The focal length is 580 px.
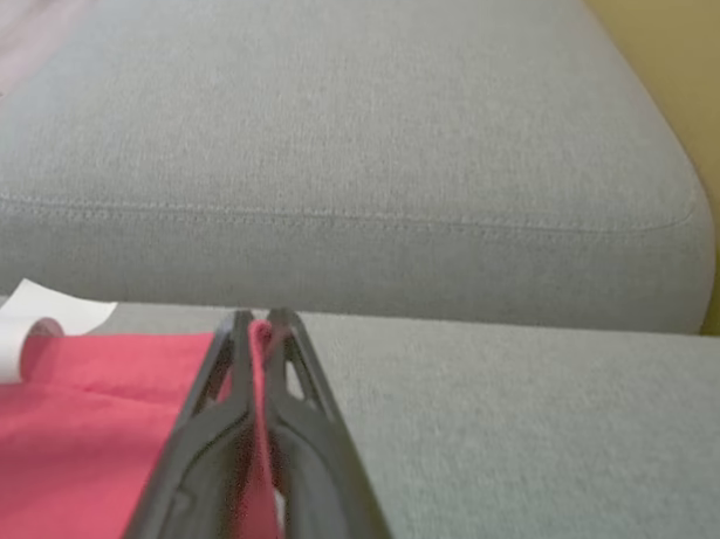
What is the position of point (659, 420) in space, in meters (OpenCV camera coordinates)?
(0.115, 0.059, 0.246)

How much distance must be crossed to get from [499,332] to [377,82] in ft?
0.772

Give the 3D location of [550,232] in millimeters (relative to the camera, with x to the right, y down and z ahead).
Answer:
(117, -23, 388)

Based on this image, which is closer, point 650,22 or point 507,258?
point 507,258

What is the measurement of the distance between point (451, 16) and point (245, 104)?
8.82 inches

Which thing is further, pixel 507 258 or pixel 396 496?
pixel 507 258

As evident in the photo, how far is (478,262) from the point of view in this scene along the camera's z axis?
0.385m

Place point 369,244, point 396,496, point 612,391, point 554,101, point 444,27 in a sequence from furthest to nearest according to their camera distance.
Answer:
point 444,27 → point 554,101 → point 369,244 → point 612,391 → point 396,496

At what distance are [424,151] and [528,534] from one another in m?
0.263

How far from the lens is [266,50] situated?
468mm

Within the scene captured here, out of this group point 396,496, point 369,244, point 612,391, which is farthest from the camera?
point 369,244

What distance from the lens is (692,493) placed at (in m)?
0.218

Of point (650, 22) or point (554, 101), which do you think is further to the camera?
point (650, 22)

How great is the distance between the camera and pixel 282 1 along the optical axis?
1.755ft

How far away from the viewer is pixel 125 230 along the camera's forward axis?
0.371 m

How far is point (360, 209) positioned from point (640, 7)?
0.403m

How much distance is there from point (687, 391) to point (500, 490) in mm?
107

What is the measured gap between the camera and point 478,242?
1.257 feet

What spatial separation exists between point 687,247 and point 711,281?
0.041 m

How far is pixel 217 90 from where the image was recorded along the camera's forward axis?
429 millimetres

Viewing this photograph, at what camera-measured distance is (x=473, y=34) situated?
1.687 feet

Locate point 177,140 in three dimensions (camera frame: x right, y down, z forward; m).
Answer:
(-0.128, -0.091, 0.392)

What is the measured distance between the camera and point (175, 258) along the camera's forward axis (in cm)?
37.5
